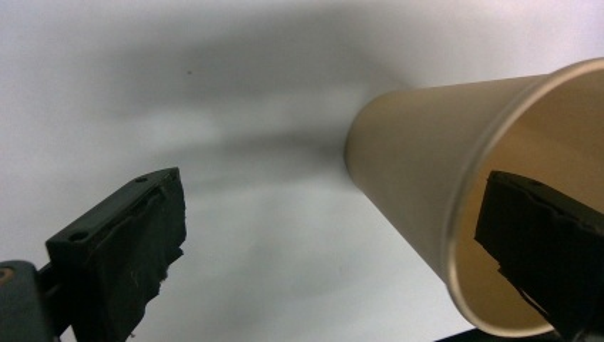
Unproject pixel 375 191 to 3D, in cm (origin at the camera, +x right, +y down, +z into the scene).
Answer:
(2.7, 0.7, 11.2)

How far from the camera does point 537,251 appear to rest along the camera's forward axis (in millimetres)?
71

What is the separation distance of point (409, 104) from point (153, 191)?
8.3 cm

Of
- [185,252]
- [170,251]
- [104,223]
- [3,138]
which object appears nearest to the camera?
[104,223]

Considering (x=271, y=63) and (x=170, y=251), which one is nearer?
(x=170, y=251)

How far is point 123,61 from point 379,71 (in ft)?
0.330

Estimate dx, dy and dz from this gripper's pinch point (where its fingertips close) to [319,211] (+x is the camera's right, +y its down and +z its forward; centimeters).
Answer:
(-0.1, 1.7, 3.6)

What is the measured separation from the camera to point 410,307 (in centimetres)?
18.3

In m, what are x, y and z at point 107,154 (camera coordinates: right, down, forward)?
(-0.073, -0.006, 0.116)

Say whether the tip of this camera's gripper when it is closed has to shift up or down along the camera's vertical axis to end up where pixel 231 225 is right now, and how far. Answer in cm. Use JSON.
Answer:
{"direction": "down", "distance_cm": 2.2}

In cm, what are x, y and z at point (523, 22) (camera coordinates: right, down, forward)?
(10.6, -7.1, 14.6)

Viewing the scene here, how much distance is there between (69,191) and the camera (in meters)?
0.116

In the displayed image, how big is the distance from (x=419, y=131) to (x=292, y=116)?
0.191 ft

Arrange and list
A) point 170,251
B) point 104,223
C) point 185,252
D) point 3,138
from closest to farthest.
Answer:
point 104,223, point 170,251, point 3,138, point 185,252

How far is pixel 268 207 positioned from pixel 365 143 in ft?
0.171

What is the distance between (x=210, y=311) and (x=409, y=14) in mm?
162

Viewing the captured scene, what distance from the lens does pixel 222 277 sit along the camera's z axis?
0.144 metres

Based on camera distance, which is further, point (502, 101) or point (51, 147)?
point (51, 147)

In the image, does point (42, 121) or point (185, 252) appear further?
point (185, 252)

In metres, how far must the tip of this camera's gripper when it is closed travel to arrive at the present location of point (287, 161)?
0.030

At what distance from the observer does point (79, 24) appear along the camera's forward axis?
0.334 ft

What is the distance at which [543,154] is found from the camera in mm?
109

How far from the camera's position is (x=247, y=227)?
0.459 feet

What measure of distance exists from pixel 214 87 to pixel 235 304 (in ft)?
0.335

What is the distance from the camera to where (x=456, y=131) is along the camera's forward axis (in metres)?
0.073

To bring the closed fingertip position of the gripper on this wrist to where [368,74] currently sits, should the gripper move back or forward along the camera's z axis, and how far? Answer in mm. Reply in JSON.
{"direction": "forward", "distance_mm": 22}

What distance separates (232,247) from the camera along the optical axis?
5.55 inches
